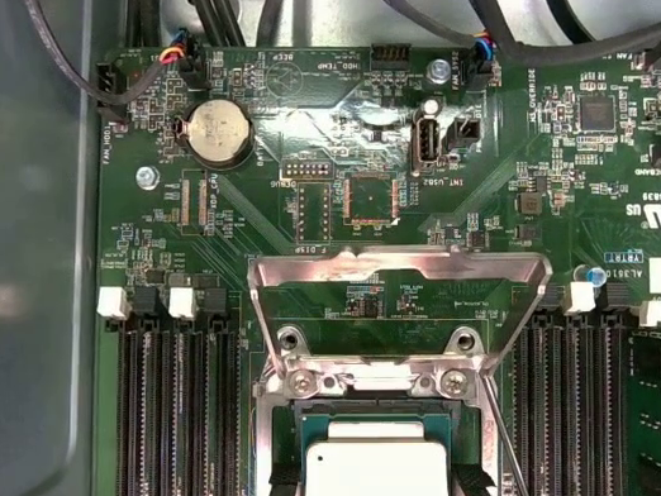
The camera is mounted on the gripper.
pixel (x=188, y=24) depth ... 18.6 cm.
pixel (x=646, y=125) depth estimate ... 16.3 cm.
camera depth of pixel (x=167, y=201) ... 16.4 cm.
